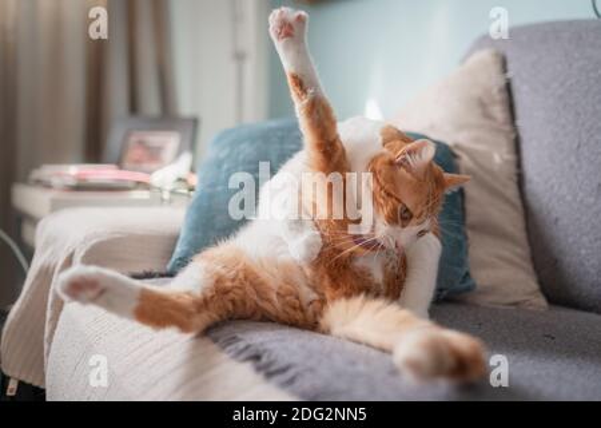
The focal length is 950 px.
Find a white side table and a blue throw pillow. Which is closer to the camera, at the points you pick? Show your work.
White side table: pixel (75, 198), depth ≈ 177.7 cm
Blue throw pillow: pixel (279, 151), depth ≈ 153.4 cm
Comparison: 153.4 < 177.7
Answer: blue throw pillow
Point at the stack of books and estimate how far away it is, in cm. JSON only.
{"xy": [88, 177], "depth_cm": 185.3}
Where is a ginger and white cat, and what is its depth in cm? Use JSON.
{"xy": [323, 245], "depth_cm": 126.0}
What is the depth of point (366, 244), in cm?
126.7
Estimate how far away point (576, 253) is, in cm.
150.7
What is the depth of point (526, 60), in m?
1.634
